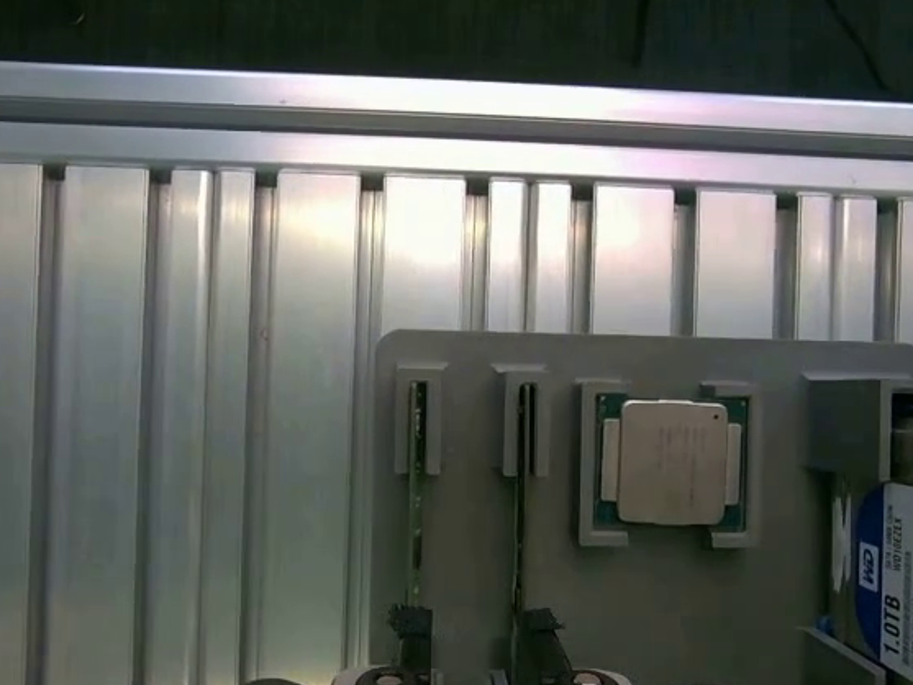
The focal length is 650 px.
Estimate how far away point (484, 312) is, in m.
0.246
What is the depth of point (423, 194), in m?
0.244
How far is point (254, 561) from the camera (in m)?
0.241
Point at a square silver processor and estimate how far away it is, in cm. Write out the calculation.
Pixel: (676, 441)
Endpoints: (670, 525), (675, 402)
Span in the image = √((675 − 670)² + (525 − 402)²) = 123 px
True span ≈ 4.3 cm
Depth = focal length × true span ÷ span in the image = 650 × 4.3 ÷ 123 = 22.7 cm
